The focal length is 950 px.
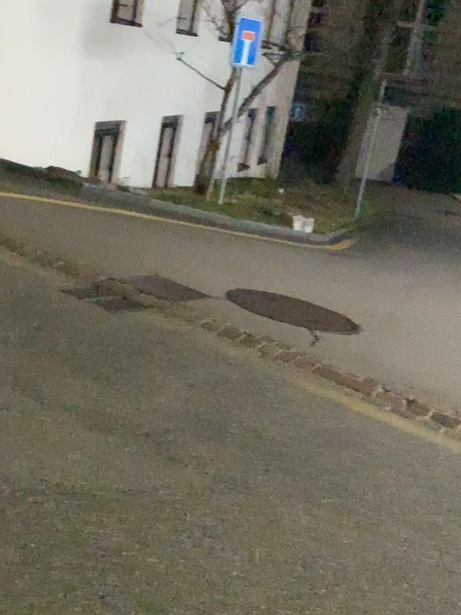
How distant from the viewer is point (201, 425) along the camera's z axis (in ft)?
14.1

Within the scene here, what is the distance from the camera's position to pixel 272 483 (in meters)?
3.90

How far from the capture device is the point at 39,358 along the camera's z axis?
4652 mm

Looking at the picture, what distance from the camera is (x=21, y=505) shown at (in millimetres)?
3256

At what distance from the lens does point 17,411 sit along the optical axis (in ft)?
13.1

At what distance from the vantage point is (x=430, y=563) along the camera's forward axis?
3526mm

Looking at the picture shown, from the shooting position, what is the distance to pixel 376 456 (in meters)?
4.48

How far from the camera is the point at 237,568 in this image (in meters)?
3.17

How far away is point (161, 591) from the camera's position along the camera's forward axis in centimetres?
294
